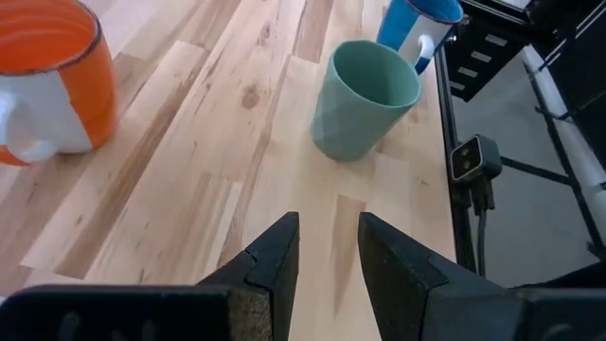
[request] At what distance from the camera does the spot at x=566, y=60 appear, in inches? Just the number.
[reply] 90.1
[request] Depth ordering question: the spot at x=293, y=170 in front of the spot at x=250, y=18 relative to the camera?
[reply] Yes
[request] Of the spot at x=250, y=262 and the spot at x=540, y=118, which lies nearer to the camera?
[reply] spot at x=250, y=262
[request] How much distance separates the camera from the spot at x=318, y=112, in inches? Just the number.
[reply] 12.3
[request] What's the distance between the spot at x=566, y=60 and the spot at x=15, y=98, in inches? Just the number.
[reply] 122.6
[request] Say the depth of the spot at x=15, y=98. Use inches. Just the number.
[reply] 7.4
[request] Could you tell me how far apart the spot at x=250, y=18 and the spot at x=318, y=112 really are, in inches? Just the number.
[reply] 8.4
